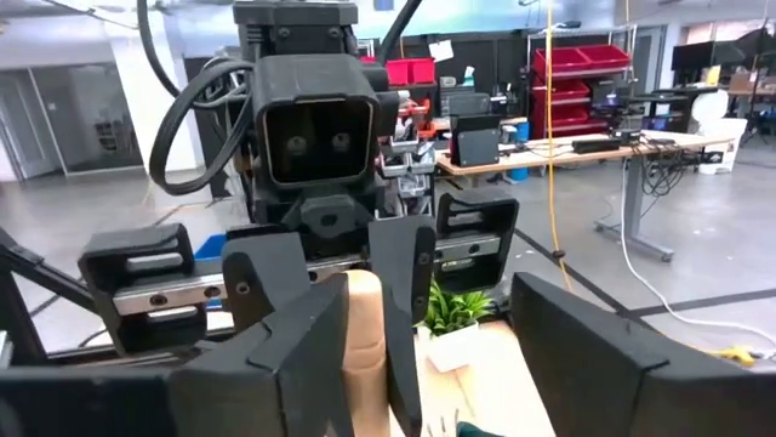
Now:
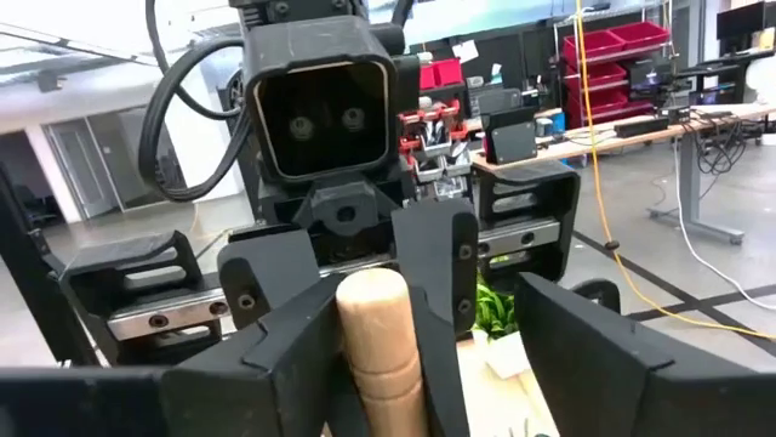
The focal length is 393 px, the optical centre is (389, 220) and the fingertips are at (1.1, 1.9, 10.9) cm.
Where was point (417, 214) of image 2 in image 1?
[389, 226]
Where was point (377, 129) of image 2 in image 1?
[359, 150]
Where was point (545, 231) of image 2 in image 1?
[488, 244]
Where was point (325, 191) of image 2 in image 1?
[313, 200]
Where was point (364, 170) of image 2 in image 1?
[344, 183]
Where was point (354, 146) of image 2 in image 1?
[339, 162]
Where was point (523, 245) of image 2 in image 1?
[469, 254]
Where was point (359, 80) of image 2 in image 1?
[349, 112]
